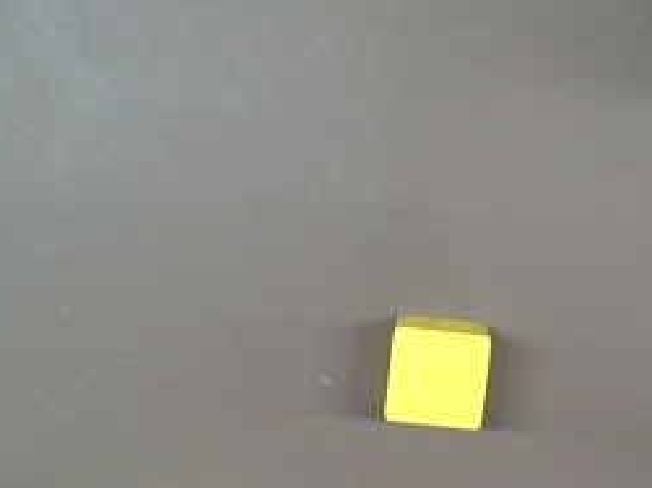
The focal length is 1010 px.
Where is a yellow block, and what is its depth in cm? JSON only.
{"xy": [442, 354], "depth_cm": 50.6}
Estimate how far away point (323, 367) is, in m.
0.561
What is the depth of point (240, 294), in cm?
55.6
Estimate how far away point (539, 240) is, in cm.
54.9
